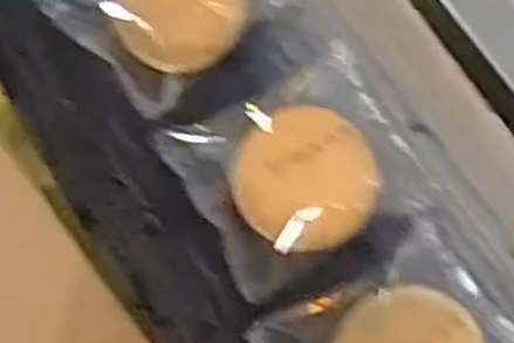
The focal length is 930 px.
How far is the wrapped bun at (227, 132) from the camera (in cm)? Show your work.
Edge pixels: (199, 214), (383, 106)
True size ≈ 14.7 cm
Apparent size = √((383 − 199)² + (214 − 106)²) = 213 px
Depth = focal length × true size ÷ apparent size = 930 × 14.7 ÷ 213 = 64.2 cm
